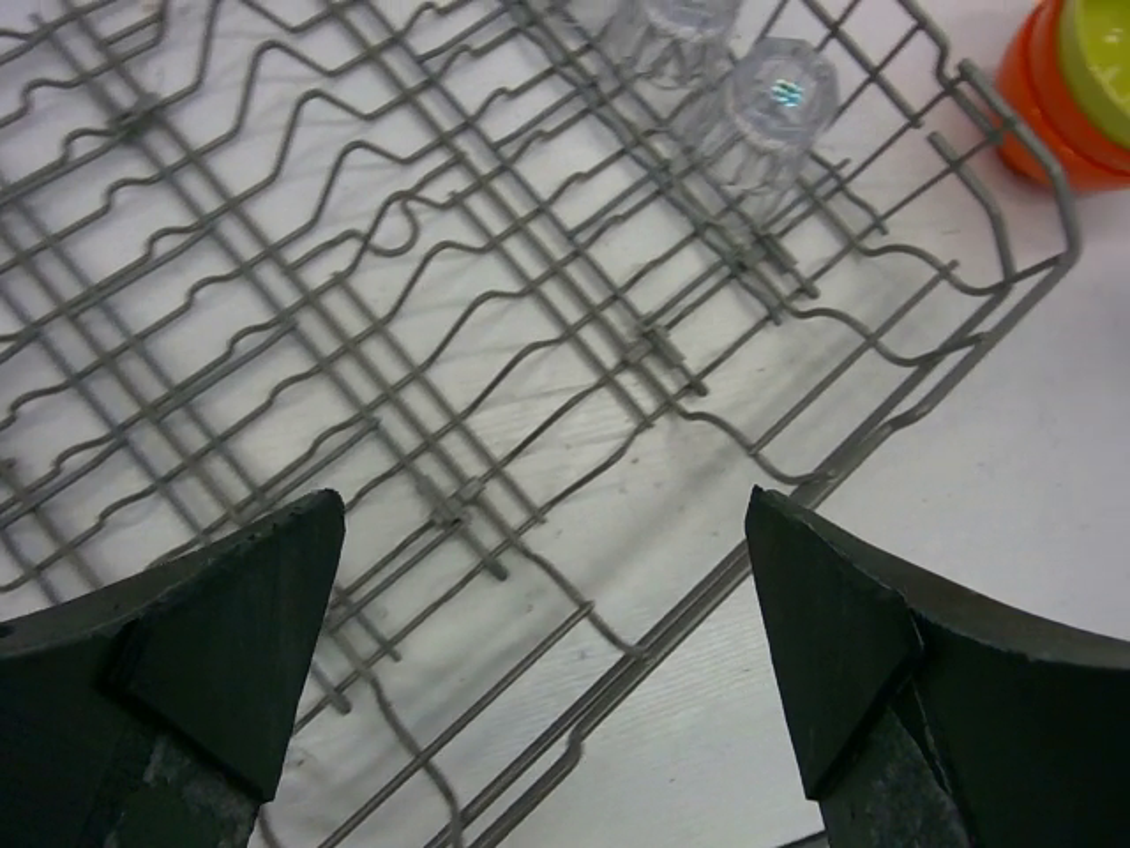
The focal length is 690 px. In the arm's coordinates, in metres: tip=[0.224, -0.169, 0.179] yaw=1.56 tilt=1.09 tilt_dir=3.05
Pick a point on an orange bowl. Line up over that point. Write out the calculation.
Orange bowl: pixel (1088, 175)
Going straight down, the gripper lands at: (493, 570)
Offset right in the picture: about 0.291 m
Offset up in the picture: about 0.195 m
Picture right, in the arm's axes = (cos(yaw), sin(yaw)) = (cos(1.56), sin(1.56)) = (0.011, 1.000)
Picture up, in the arm's axes = (-sin(yaw), cos(yaw)) = (-1.000, 0.011)
Move = offset right * picture right + offset up * picture up = 0.291 * (0.011, 1.000) + 0.195 * (-1.000, 0.011) = (-0.192, 0.293) m
Goal = tip + move = (0.224, -0.169) + (-0.192, 0.293) = (0.032, 0.124) m
Distance to move = sqrt((-0.192)^2 + 0.293^2) = 0.350 m
Lined up to begin with (within 0.02 m)? 0.350 >= 0.02, so no
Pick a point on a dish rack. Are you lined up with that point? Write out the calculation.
Dish rack: pixel (394, 255)
Going straight down, the gripper lands at: (493, 570)
Offset right in the picture: about -0.052 m
Offset up in the picture: about 0.145 m
Picture right, in the arm's axes = (cos(yaw), sin(yaw)) = (cos(1.56), sin(1.56)) = (0.011, 1.000)
Picture up, in the arm's axes = (-sin(yaw), cos(yaw)) = (-1.000, 0.011)
Move = offset right * picture right + offset up * picture up = -0.052 * (0.011, 1.000) + 0.145 * (-1.000, 0.011) = (-0.146, -0.050) m
Goal = tip + move = (0.224, -0.169) + (-0.146, -0.050) = (0.078, -0.219) m
Distance to move = sqrt((-0.146)^2 + (-0.050)^2) = 0.154 m
Lined up (within 0.02 m)? 0.154 >= 0.02, so no
